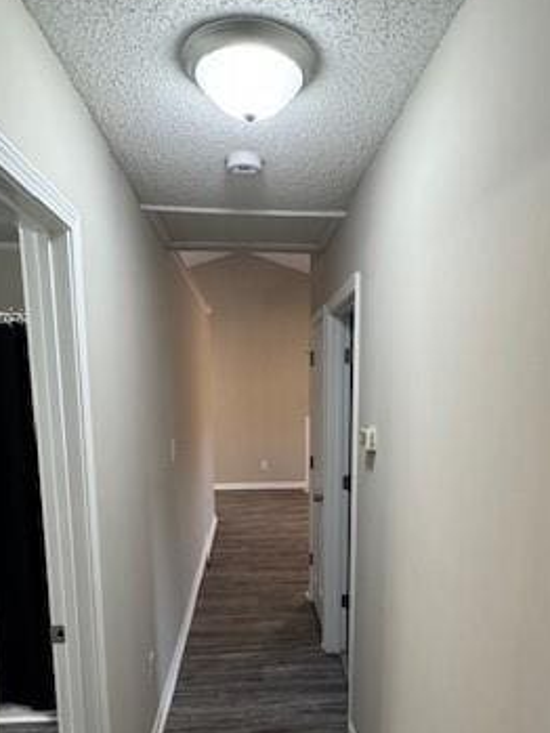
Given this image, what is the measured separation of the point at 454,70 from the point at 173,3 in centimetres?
61

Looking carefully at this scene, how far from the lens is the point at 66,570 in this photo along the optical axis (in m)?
1.49

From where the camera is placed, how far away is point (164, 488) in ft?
9.73

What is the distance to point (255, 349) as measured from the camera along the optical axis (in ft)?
25.9

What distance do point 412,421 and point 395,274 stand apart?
0.50m

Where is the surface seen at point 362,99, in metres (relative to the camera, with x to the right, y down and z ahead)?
(0.25, -0.73, 1.76)

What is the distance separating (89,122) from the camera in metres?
1.81

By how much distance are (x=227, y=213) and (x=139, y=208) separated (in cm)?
40

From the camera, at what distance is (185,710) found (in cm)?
253

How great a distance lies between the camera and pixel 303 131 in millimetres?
1941

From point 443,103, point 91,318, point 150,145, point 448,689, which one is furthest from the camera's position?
point 150,145

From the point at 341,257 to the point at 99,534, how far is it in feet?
6.16

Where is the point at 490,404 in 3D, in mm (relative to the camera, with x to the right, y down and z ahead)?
(418, 82, 1070)

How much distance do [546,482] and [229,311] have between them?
7176mm

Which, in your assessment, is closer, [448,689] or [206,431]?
[448,689]

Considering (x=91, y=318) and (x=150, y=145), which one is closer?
(x=91, y=318)

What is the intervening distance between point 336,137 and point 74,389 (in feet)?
3.90

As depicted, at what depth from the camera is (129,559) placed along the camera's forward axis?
2010 mm

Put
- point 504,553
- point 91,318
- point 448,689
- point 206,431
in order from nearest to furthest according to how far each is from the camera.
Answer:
point 504,553 → point 448,689 → point 91,318 → point 206,431

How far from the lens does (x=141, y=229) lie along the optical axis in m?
2.66

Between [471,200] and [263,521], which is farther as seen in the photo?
[263,521]

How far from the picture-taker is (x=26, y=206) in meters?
1.32

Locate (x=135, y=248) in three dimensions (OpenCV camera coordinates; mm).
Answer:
(-579, -455, 2492)
